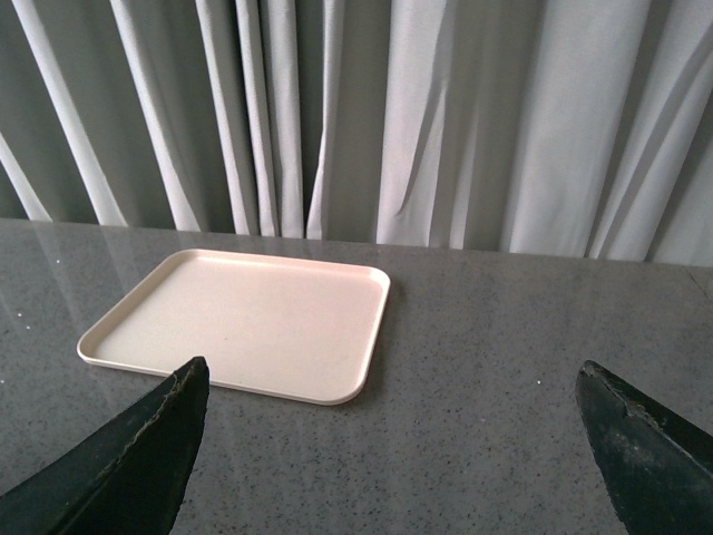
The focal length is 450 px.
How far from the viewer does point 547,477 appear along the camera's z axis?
33.4cm

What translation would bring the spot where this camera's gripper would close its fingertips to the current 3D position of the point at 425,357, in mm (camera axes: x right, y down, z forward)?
(61, 63, 348)

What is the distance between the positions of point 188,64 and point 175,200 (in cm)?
19.6

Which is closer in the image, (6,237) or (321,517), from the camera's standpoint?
(321,517)

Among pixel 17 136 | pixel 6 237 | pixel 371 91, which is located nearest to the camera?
pixel 371 91

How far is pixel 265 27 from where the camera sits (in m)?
0.510

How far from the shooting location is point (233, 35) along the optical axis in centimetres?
52.7

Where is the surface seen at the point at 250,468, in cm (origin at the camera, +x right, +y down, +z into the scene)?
(-8.3, 15.3, 34.4)

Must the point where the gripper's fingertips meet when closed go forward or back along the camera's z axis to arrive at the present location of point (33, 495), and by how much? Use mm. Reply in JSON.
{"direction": "back", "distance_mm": 40}

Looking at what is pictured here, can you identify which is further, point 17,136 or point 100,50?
point 17,136

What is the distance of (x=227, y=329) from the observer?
488 millimetres

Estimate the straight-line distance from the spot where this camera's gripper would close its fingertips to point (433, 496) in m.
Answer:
0.268

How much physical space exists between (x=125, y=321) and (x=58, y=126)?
1.222 feet

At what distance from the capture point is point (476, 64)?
487 mm

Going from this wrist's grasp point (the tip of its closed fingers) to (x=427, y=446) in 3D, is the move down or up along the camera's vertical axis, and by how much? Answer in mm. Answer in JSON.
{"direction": "down", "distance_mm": 119}

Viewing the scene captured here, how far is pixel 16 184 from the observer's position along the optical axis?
69.2cm

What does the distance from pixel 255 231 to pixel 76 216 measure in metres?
0.329

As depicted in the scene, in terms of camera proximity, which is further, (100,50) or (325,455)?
(100,50)

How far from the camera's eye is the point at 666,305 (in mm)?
514

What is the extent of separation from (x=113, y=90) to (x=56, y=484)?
2.280 feet

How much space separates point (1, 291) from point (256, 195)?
34.9 cm

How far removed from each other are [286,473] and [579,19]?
1.654 ft

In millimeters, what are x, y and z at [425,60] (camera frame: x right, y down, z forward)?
(72, -225, 469)

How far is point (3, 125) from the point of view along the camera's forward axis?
2.078 feet

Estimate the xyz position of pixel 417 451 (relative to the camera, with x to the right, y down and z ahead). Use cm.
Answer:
(4.8, 14.4, 35.6)

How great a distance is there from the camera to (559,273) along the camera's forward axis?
0.580 metres

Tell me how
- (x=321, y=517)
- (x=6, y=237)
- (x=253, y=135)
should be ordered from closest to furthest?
(x=321, y=517) → (x=253, y=135) → (x=6, y=237)
